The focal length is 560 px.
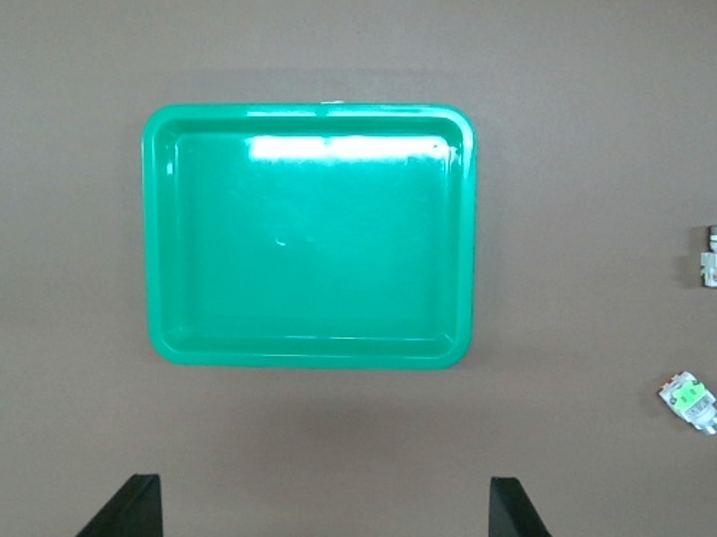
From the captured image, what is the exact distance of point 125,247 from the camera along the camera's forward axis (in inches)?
23.50

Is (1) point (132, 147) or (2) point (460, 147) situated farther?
(1) point (132, 147)

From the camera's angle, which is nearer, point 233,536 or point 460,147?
point 460,147

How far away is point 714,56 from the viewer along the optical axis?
552mm

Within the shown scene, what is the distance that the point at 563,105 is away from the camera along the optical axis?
0.563m

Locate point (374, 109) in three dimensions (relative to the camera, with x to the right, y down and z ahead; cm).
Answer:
(1.6, -15.4, 54.4)

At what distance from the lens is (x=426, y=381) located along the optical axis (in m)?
0.595

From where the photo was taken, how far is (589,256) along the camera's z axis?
576 mm

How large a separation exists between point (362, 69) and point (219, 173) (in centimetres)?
18.2

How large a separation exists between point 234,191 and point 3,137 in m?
0.255

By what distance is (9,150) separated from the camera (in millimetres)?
593

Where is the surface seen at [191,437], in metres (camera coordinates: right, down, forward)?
(-0.184, 0.187, 0.613)

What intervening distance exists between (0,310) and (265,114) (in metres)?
0.366

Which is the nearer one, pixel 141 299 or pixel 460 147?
pixel 460 147

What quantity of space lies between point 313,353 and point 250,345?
72 millimetres

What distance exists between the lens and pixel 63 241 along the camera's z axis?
599mm

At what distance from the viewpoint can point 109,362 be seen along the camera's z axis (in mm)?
609

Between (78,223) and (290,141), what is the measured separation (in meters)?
0.246

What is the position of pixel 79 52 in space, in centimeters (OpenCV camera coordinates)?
(-28.9, -22.5, 58.0)

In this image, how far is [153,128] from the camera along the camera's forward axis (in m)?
0.556

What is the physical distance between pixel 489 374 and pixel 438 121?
10.54 inches
